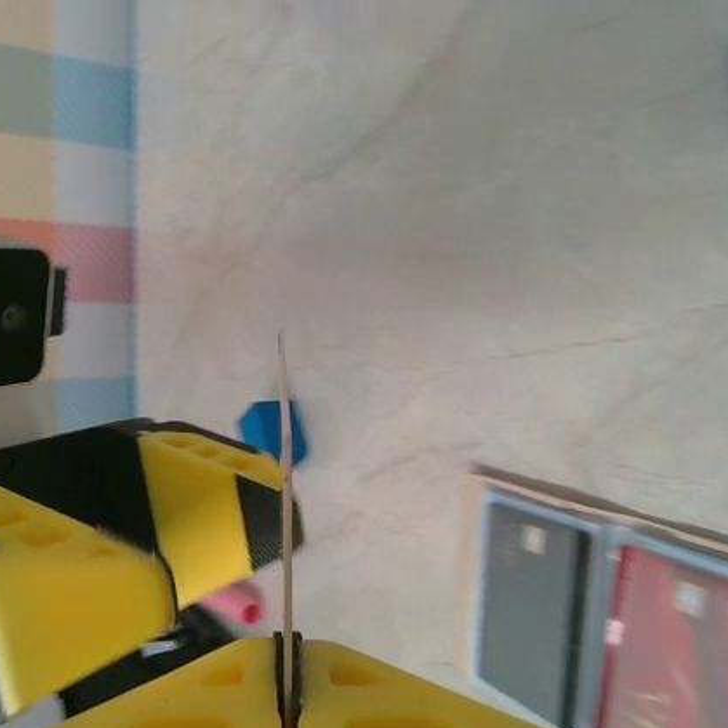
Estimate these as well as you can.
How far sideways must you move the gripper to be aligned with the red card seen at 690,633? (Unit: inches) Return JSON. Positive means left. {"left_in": -5.5}
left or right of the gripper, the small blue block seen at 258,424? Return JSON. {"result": "left"}
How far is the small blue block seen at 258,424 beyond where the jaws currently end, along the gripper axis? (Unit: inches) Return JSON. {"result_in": 13.1}
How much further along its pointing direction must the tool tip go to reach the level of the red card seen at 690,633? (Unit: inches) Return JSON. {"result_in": 4.3}
